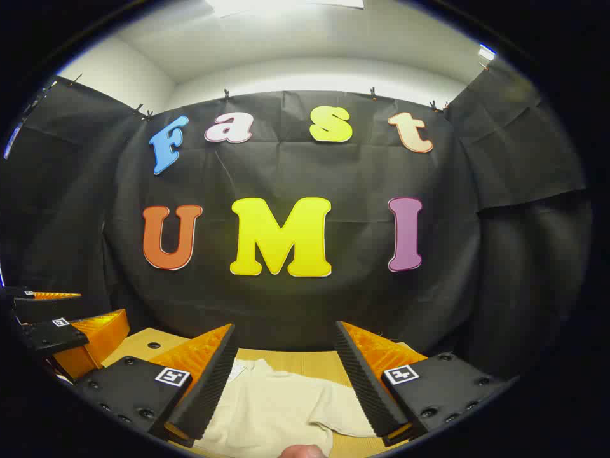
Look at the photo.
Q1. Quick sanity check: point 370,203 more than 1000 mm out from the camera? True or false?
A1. false

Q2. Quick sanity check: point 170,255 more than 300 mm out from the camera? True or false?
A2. true

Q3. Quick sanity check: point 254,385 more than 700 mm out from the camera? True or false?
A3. false

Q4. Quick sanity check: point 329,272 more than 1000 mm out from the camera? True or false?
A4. false

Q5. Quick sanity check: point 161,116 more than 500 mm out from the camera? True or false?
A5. true

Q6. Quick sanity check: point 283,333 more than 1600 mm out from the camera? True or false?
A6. false

